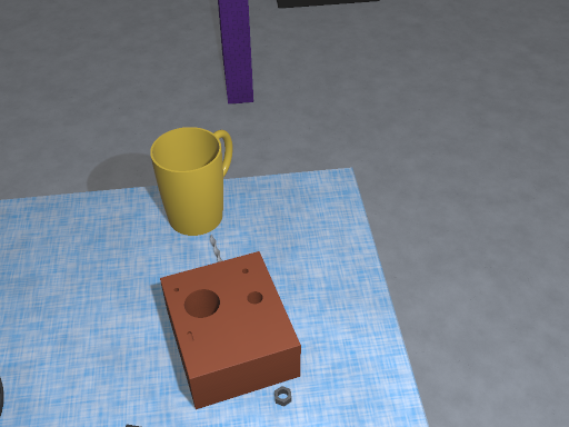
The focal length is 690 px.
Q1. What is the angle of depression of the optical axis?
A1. 45 degrees.

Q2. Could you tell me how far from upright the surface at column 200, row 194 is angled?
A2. 2 degrees.

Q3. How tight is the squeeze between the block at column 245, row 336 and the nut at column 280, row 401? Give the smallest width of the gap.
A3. 8 mm.

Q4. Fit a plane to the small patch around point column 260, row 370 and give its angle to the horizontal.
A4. 90 degrees.

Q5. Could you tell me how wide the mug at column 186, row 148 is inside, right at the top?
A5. 76 mm.

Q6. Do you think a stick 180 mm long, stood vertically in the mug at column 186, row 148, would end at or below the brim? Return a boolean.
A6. False

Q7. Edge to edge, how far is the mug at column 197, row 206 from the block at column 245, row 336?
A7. 93 mm.

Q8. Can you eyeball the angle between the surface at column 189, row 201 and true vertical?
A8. 3 degrees.

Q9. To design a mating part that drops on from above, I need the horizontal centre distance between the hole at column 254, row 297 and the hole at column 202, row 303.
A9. 54 mm.

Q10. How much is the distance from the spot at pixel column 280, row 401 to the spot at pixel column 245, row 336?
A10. 74 mm.

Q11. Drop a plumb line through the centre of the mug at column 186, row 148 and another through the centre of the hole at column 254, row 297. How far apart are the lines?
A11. 192 mm.

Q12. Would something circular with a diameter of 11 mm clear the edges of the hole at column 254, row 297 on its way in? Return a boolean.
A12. True

